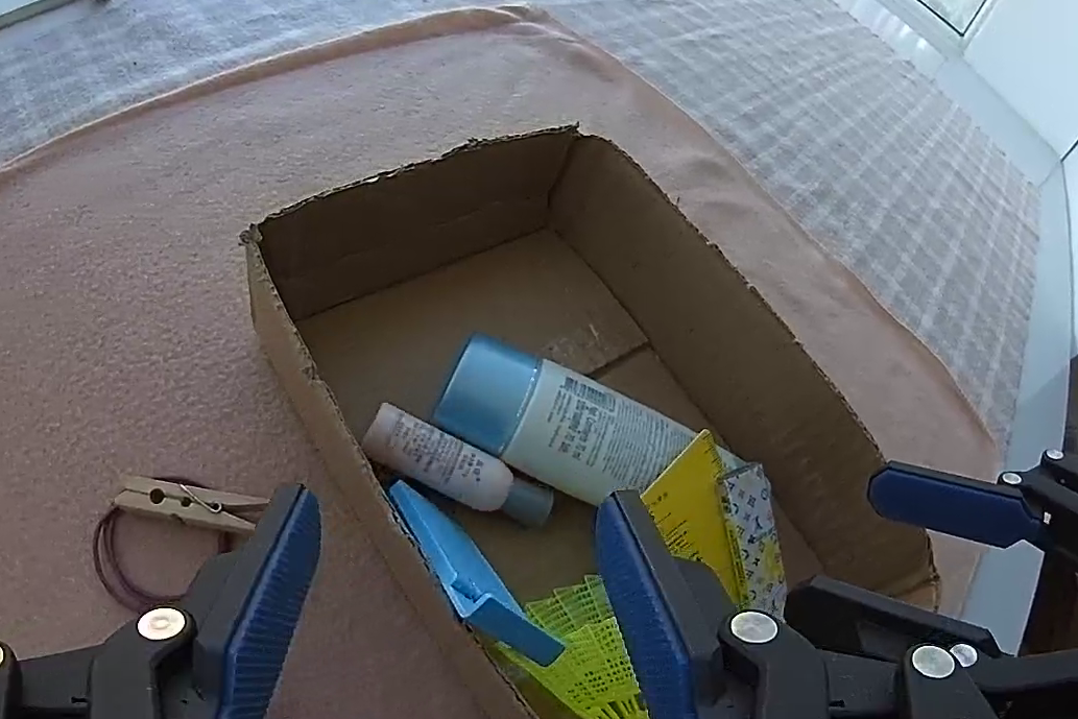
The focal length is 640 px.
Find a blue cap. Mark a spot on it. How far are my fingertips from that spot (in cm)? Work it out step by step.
Where the fingertips would meet: at (458, 496), depth ≈ 13.1 cm
Blue cap: at (481, 407), depth ≈ 22.7 cm
Ahead = object depth - fingertip depth = 22.7 - 13.1 = 9.6 cm
Right of the fingertips ≈ 0.8 cm
Down from the fingertips ≈ -0.7 cm
Distance = √(ahead² + right² + down²) = √(9.6² + 0.8² + (-0.7)²) = 9.7 cm
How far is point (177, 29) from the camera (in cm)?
38.1
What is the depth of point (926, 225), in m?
0.462
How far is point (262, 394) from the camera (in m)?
0.248
